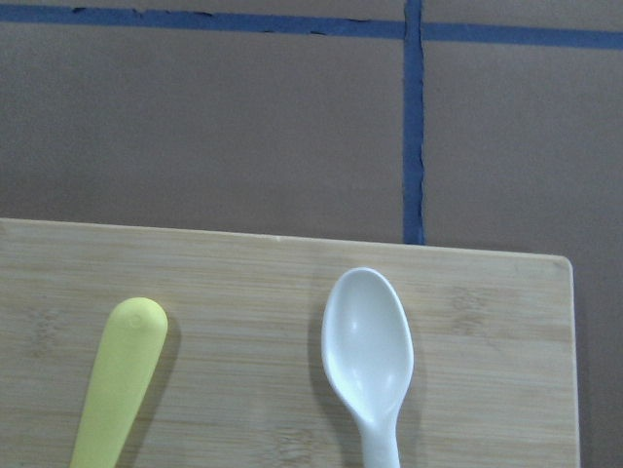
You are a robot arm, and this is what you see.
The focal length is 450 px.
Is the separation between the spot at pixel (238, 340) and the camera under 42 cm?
Yes.
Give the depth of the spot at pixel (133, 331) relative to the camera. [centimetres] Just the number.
16.8
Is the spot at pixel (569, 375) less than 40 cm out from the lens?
Yes.
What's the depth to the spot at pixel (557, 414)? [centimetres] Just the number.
17.2
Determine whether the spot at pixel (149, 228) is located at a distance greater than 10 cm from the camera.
Yes.
